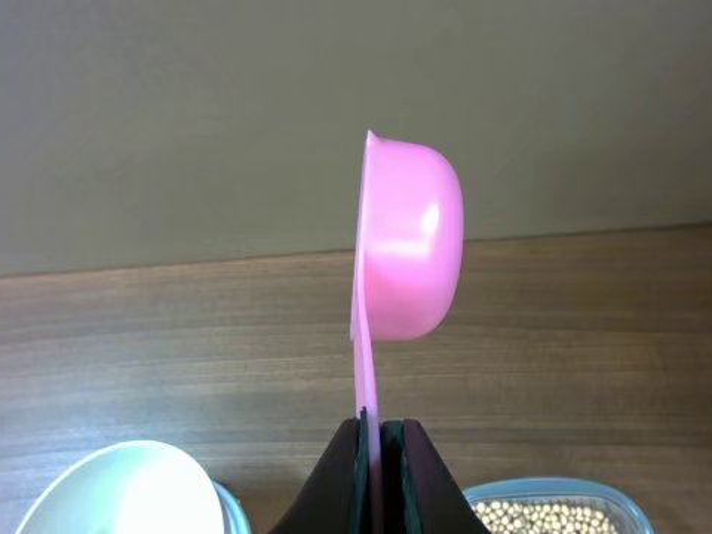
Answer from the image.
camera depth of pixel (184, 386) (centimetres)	54
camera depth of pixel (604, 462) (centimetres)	43
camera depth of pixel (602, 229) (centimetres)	57
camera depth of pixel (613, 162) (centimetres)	47
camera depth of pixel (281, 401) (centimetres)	51
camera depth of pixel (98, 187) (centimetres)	52
